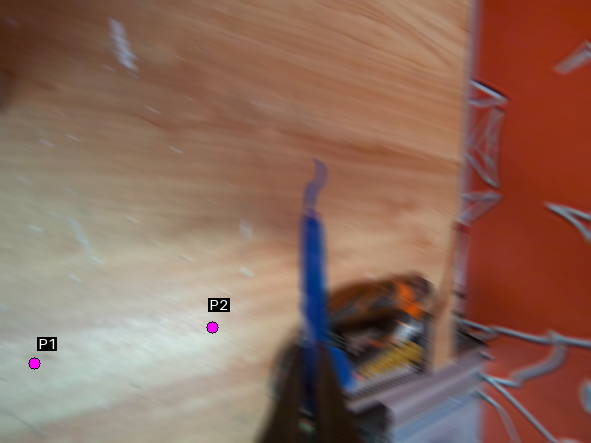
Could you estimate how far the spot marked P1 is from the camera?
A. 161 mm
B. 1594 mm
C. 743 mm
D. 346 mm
A
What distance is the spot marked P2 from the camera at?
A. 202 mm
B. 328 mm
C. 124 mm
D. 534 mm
A
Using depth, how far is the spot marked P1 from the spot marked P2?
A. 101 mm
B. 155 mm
A
